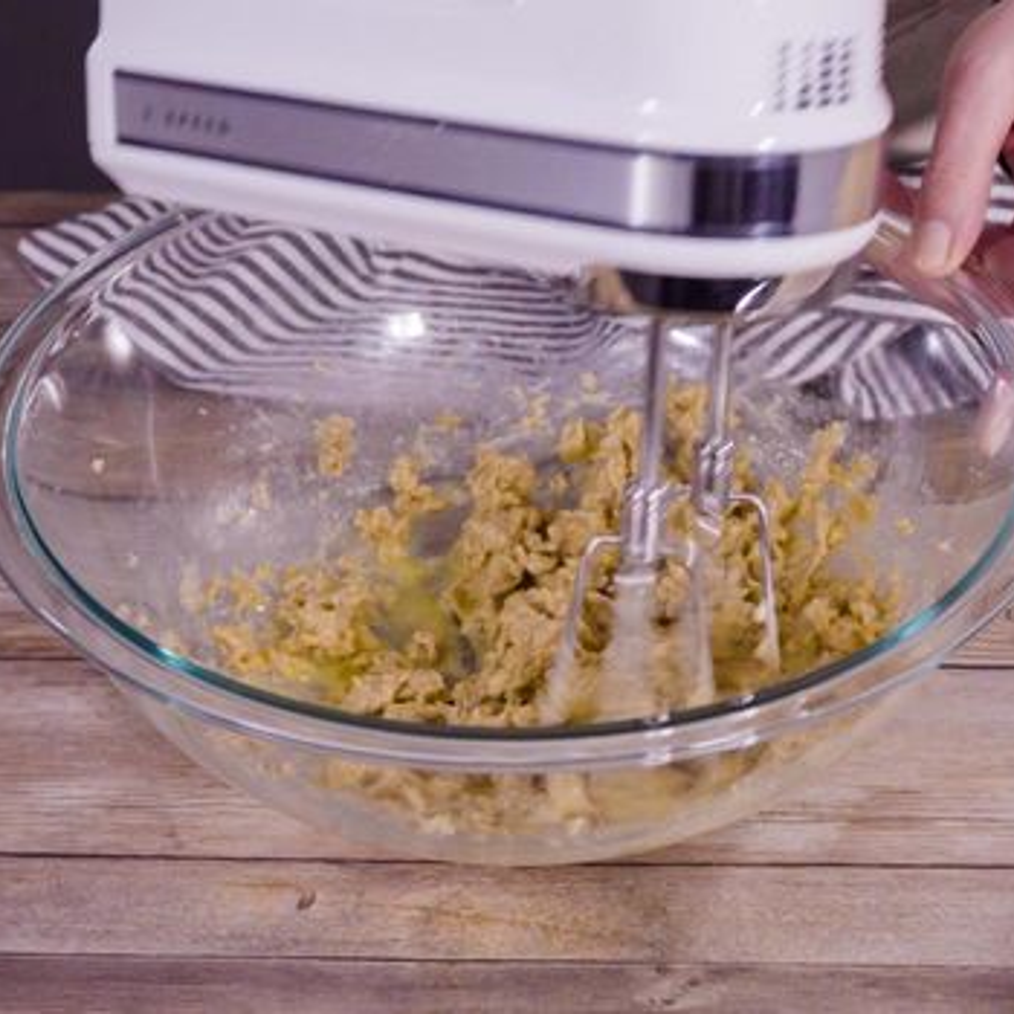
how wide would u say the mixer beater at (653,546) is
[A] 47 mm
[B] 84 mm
A
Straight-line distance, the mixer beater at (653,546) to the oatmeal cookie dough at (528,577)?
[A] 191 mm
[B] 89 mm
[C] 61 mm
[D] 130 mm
C
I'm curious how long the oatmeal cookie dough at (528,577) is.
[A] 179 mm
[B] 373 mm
A
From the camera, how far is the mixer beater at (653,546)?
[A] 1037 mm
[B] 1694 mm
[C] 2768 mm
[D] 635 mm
D
